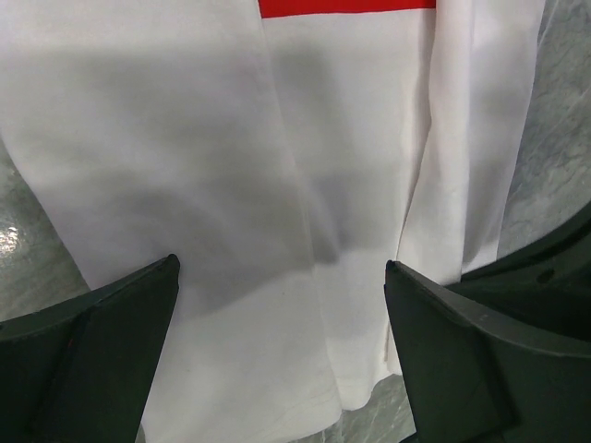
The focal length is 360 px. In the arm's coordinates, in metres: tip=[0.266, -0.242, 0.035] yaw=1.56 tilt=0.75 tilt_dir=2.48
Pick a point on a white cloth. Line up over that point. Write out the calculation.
White cloth: pixel (290, 152)
Spot straight below the gripper: (255, 247)
Offset right in the picture ≈ 0.018 m
Offset up in the picture ≈ 0.043 m
Picture right, in the arm's axes = (cos(yaw), sin(yaw)) = (cos(1.56), sin(1.56)) = (0.011, 1.000)
Picture up, in the arm's axes = (-sin(yaw), cos(yaw)) = (-1.000, 0.011)
Move = offset right × picture right + offset up × picture up = 0.018 × (0.011, 1.000) + 0.043 × (-1.000, 0.011) = (-0.043, 0.018) m
Target = tip + move = (0.266, -0.242) + (-0.043, 0.018) = (0.223, -0.224) m
Distance to move = √((-0.043)² + 0.018²) = 0.047 m
Lined up already (within 0.02 m)? 0.047 ≥ 0.02, so no
